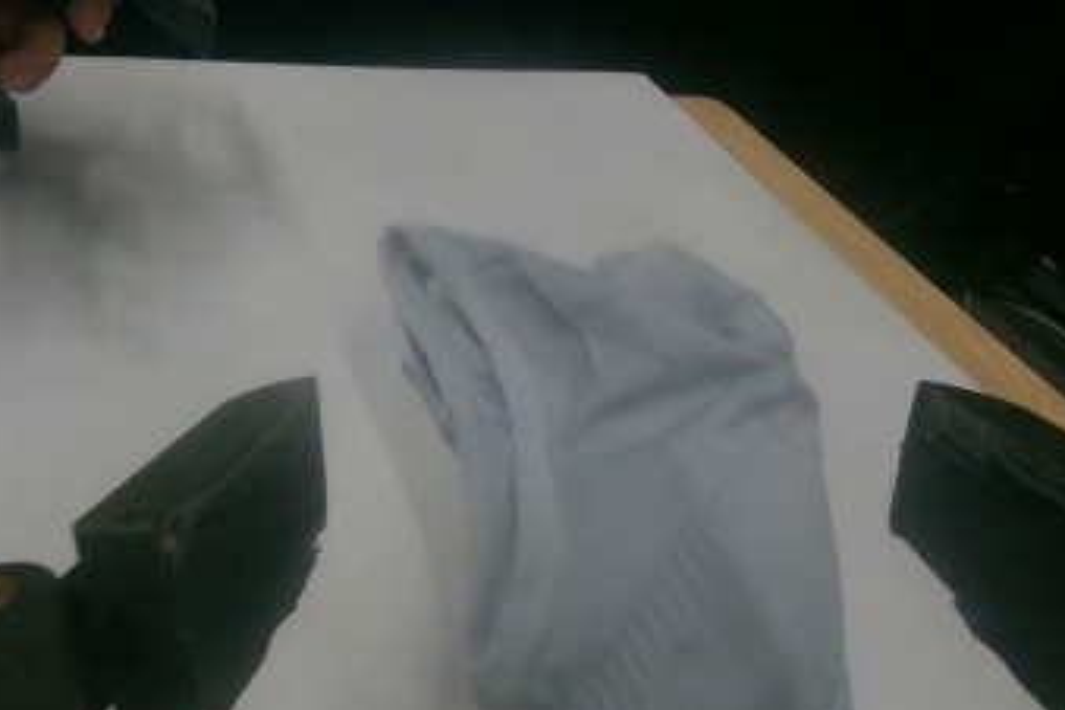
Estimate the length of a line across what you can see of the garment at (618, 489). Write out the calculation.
Actual span: about 12.3 cm
Edge pixels: (470, 509), (819, 464)
Span in the image = sqrt((819 - 470)^2 + (509 - 464)^2) = 352 px
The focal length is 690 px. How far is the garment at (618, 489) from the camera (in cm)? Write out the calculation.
Distance = focal length * actual span / span in the image = 690 * 12.3 / 352 = 24.1 cm
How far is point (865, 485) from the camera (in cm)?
32.3
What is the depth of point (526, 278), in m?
0.299
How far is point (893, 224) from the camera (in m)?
1.483
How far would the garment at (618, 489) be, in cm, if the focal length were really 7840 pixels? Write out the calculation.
Distance = focal length * actual span / span in the image = 7840 * 12.3 / 352 = 274.0 cm
